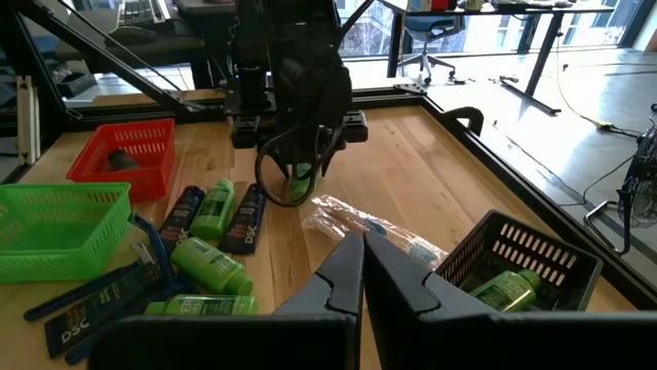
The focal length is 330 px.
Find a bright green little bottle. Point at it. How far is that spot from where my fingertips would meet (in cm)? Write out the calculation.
Where the fingertips would meet: pixel (368, 241), depth ≈ 10.9 cm
Bright green little bottle: pixel (208, 227), depth ≈ 39.4 cm
Ahead = object depth - fingertip depth = 39.4 - 10.9 = 28.5 cm
Right of the fingertips ≈ -16.1 cm
Down from the fingertips ≈ 3.3 cm
Total distance = √(ahead² + right² + down²) = √(28.5² + (-16.1)² + 3.3²) = 32.9 cm
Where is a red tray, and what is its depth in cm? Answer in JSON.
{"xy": [145, 138], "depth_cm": 54.2}
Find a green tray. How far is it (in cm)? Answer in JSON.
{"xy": [65, 224], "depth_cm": 41.5}
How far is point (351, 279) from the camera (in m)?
0.07
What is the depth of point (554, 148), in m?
2.32
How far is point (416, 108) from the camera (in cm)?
73.9
